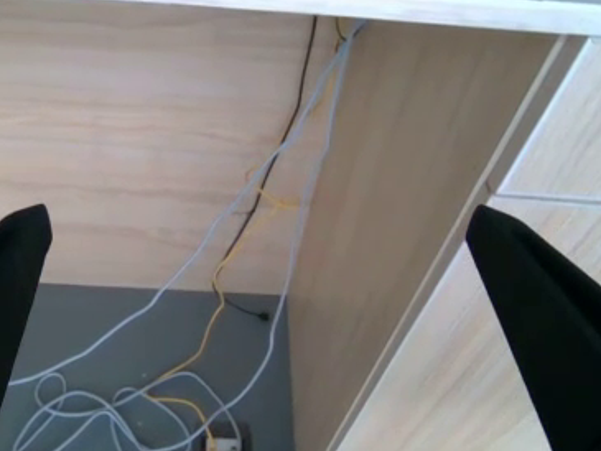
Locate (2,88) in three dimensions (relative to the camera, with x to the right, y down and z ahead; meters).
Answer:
(-0.522, -0.243, 0.930)

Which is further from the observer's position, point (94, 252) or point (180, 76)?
point (94, 252)

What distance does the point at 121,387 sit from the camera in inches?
46.09

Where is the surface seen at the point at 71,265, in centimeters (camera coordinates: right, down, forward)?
(-54.9, 9.8, 128.3)

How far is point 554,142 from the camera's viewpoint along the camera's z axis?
1.284 ft

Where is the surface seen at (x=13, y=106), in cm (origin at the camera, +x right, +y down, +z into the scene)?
(-51.5, -21.6, 95.7)

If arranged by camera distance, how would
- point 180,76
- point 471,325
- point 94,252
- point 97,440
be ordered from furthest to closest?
point 94,252, point 97,440, point 180,76, point 471,325

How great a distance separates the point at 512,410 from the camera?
2.348 ft

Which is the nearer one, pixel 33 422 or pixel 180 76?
pixel 180 76

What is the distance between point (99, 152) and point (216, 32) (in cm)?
33.9

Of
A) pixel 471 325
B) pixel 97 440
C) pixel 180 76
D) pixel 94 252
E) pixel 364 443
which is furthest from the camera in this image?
pixel 94 252

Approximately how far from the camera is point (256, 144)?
104.4 cm

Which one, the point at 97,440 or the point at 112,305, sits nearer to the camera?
the point at 97,440

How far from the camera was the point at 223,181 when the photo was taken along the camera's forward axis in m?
1.111

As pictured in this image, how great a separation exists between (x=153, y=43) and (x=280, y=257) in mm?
567

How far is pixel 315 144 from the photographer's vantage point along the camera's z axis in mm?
1038

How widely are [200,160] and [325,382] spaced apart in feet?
1.548

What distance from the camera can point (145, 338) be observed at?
49.35 inches

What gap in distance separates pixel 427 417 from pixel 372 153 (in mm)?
348

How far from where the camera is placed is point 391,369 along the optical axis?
2.134ft

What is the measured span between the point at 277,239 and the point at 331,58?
0.445 m

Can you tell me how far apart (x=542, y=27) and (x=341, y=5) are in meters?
0.111

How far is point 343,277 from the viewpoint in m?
0.879
